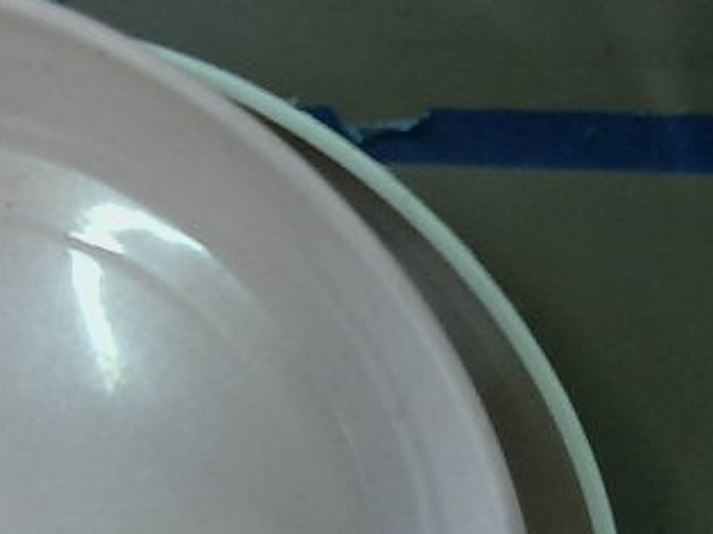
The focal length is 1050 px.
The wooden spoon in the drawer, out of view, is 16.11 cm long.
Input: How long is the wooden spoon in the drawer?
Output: 16.11 cm
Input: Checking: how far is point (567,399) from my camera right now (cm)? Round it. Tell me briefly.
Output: Somewhere near 17cm.
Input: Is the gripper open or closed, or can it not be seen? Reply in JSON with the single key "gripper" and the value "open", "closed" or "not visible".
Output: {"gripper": "not visible"}
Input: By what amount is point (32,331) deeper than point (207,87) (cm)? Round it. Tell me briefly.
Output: Something like 3cm.
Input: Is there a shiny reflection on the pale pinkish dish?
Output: Yes, there is.
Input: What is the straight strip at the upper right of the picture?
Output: Blue tape
